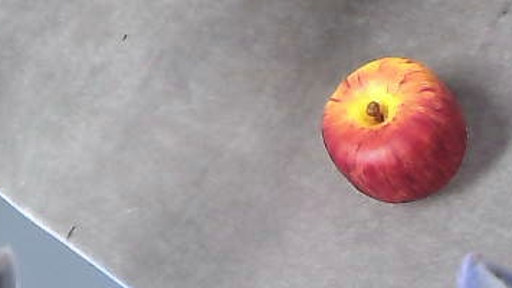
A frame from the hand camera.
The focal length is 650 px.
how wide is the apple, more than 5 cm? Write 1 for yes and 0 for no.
1
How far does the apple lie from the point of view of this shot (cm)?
31.4
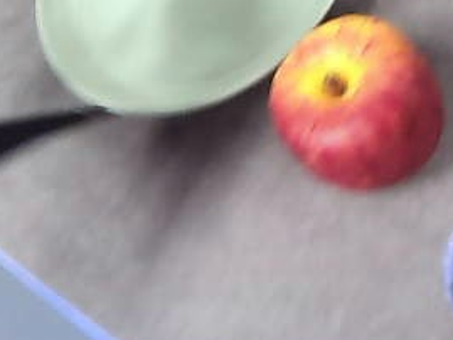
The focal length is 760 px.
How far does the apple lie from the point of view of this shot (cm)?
30.5
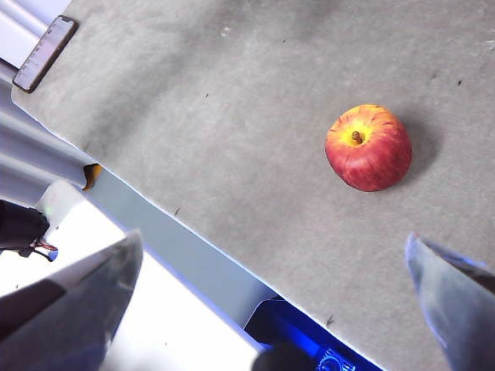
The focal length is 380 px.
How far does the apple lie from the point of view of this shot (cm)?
31.2
